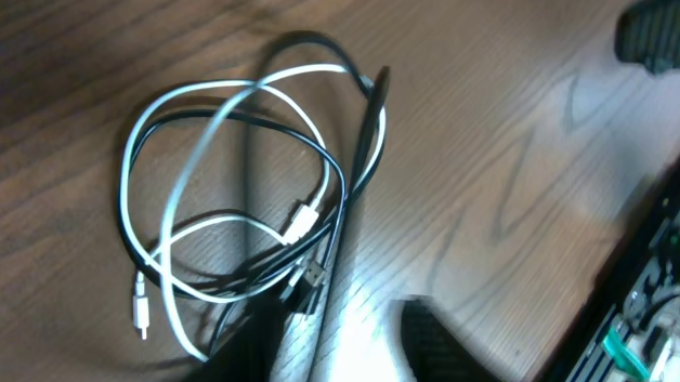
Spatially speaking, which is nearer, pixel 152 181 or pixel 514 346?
pixel 152 181

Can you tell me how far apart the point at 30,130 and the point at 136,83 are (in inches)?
2.15

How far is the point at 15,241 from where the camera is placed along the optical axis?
17.7cm

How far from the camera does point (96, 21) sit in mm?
185

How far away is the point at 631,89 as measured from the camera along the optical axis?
39.1 centimetres

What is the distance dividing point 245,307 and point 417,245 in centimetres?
13.7

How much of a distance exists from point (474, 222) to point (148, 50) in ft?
0.886

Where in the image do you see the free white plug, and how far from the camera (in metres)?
(139,313), 0.199 metres

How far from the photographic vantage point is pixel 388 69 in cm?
25.9

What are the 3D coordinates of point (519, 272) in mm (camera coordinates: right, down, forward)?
(171, 77, 332)

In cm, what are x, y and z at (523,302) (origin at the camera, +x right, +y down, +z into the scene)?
(17.8, 10.8, 33.8)

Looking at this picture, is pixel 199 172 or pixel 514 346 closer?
pixel 199 172

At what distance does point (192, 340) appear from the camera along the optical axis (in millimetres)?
214

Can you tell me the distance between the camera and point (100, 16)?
7.28 inches

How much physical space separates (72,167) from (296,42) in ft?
0.483

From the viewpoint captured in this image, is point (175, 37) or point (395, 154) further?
point (395, 154)

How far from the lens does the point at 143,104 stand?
196 millimetres

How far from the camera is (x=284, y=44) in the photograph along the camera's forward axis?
0.741ft
